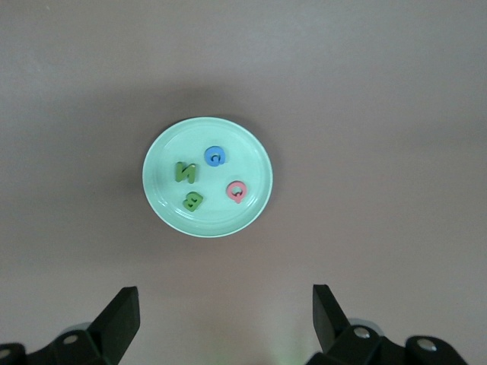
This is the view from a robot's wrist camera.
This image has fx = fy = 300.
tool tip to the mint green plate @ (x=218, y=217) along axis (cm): 33.4
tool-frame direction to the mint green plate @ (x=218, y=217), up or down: down
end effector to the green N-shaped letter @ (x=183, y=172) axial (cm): 30.9
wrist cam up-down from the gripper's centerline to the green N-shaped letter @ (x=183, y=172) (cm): up by 4.1
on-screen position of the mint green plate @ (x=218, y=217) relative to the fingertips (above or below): above
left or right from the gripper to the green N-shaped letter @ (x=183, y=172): left
